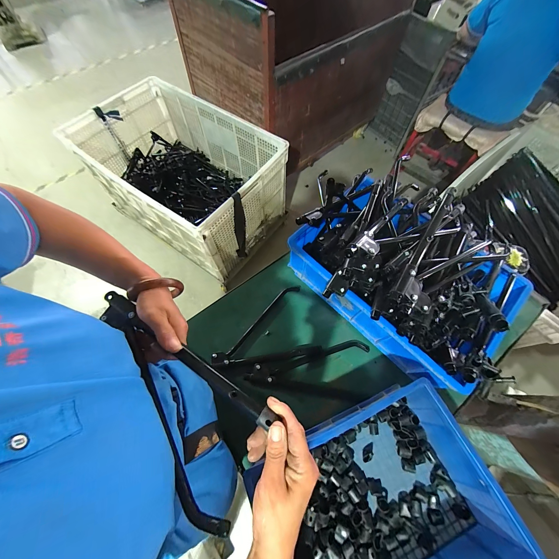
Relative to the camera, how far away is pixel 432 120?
1419 mm

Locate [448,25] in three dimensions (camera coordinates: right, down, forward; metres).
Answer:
(1.029, -1.546, 1.472)

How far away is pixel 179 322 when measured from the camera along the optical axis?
0.344m

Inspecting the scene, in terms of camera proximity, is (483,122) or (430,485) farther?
(483,122)

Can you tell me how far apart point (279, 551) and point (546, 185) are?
7.653 ft

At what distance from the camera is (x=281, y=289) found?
28.80 inches

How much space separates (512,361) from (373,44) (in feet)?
6.873

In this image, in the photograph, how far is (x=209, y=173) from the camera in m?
1.771

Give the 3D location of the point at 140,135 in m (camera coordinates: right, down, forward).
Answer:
(-0.975, -1.009, 1.692)

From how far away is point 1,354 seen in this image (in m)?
0.181

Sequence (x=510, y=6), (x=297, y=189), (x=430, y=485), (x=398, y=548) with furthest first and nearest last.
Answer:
(x=297, y=189), (x=510, y=6), (x=430, y=485), (x=398, y=548)

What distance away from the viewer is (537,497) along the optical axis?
771mm

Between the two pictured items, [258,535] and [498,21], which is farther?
[498,21]

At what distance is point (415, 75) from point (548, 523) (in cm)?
270.7

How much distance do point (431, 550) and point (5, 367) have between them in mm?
771

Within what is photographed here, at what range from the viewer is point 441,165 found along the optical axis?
1869mm

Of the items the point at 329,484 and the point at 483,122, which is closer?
the point at 329,484

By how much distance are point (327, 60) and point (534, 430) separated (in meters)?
1.769

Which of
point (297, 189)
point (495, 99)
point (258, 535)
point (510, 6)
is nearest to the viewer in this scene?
point (258, 535)

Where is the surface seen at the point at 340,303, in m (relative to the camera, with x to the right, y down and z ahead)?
(0.172, 0.067, 0.687)

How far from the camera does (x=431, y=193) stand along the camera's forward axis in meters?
0.650

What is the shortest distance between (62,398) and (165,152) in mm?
2025

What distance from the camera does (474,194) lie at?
164.8 centimetres
